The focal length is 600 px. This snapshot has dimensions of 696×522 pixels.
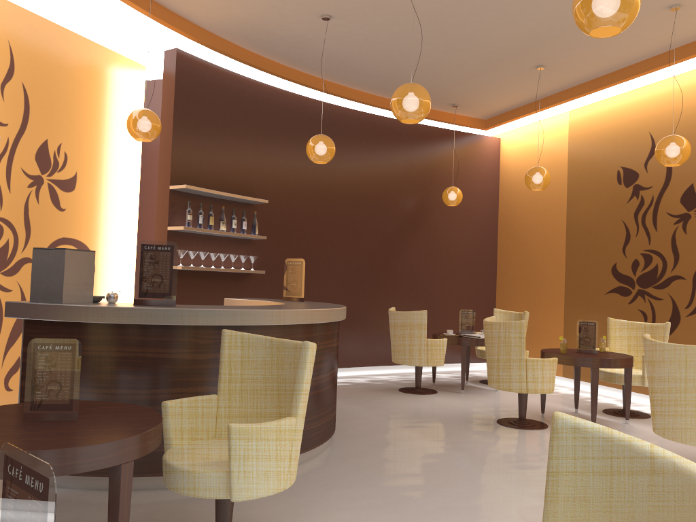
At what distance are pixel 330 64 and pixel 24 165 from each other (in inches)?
145

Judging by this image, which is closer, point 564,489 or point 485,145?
point 564,489

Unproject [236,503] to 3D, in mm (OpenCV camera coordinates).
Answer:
(-642, 1395, 3460)

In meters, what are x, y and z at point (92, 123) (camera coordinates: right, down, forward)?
(-2.77, -1.49, 6.52)

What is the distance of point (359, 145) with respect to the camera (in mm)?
8716

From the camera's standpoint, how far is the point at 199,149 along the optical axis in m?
6.89

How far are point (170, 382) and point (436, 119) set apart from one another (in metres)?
6.76

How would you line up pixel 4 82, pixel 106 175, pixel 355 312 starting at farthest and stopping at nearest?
pixel 355 312 > pixel 106 175 > pixel 4 82

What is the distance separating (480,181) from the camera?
9798 millimetres

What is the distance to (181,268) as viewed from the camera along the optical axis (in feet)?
20.9

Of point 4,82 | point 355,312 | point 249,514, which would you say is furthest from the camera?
point 355,312

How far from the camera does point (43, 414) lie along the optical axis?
247 centimetres

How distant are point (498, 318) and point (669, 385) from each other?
4.79 meters

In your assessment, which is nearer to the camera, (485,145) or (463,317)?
(463,317)

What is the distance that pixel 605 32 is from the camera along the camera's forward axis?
9.56ft

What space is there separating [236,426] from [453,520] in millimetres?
1519

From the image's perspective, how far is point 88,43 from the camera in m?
6.46

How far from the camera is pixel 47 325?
3643 millimetres

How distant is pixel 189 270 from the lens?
22.3ft

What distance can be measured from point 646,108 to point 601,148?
0.78m

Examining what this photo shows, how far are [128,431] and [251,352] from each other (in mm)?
945

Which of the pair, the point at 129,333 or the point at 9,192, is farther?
the point at 9,192

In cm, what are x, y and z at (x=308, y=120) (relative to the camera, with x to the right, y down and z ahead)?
(-54, -190, 818)
